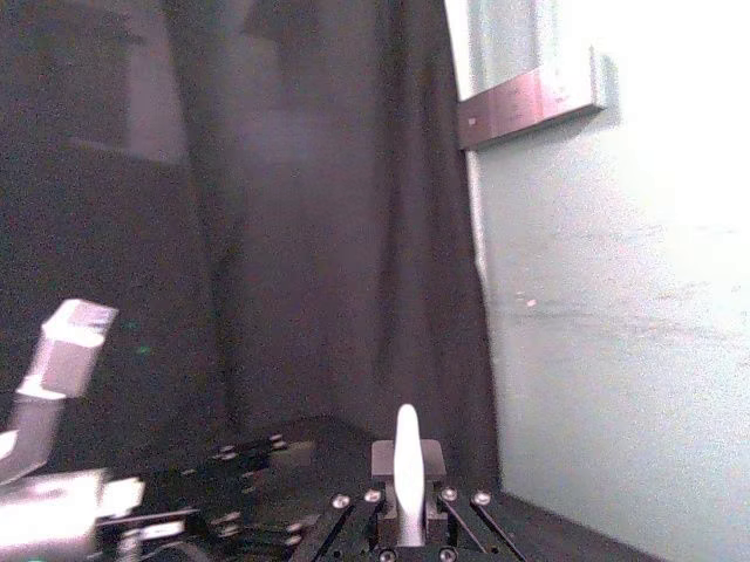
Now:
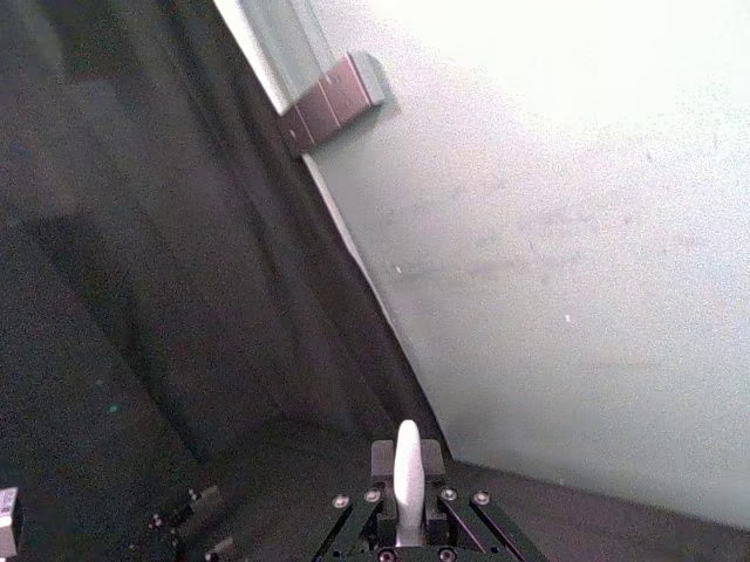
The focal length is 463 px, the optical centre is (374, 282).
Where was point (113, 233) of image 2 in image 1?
[254, 148]
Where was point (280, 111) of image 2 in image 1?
[465, 96]
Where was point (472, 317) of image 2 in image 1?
[611, 384]
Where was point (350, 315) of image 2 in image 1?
[454, 336]
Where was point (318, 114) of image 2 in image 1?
[514, 105]
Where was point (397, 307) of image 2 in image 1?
[509, 346]
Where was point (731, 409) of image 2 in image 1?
out of view
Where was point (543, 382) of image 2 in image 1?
[683, 492]
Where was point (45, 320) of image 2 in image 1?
[152, 204]
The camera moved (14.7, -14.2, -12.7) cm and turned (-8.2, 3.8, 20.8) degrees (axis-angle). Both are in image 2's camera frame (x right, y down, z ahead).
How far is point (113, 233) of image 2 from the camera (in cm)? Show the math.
Match in image 1: (254, 148)
Lens distortion: small
With the camera's turn undone = (254, 148) rotated by (8.2, -3.8, -20.8) degrees = (159, 132)
Parallax in y = 132 - 233 = -101 px
Pixels from centre = 132 - 282 = -150 px
Depth = (focal length × move down - pixels from centre × move ahead) / parallax = (463 × (-14.2) - (-150) × (-12.7)) / (-101) = (-6574.6 - 1905) / (-101) = -8479.6 / (-101) = 84.0 cm
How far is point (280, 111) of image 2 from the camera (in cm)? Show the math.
Match in image 1: (465, 96)
Lens distortion: small
With the camera's turn undone = (465, 96) rotated by (8.2, -3.8, -20.8) degrees = (351, 0)
Parallax in y = 0 - 111 = -111 px
Pixels from centre = 0 - 282 = -282 px
Depth = (focal length × move down - pixels from centre × move ahead) / parallax = (463 × (-14.2) - (-282) × (-12.7)) / (-111) = (-6574.6 - 3581.4) / (-111) = -10156 / (-111) = 91.5 cm
